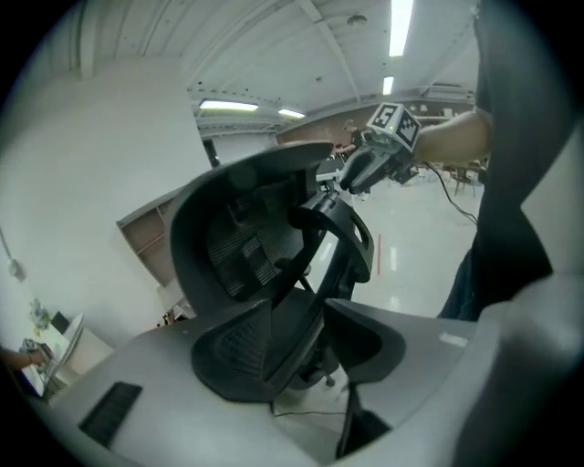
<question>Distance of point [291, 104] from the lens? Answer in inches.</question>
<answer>About 131.2 in.</answer>
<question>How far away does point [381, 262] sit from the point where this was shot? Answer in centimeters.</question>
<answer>About 141.1 cm.</answer>
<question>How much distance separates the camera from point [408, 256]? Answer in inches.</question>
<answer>About 51.5 in.</answer>
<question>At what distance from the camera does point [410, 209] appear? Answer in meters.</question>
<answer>About 2.030 m.</answer>
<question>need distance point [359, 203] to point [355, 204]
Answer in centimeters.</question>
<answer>About 10.4 cm.</answer>
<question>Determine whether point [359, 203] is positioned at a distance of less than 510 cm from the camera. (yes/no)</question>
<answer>Yes.</answer>
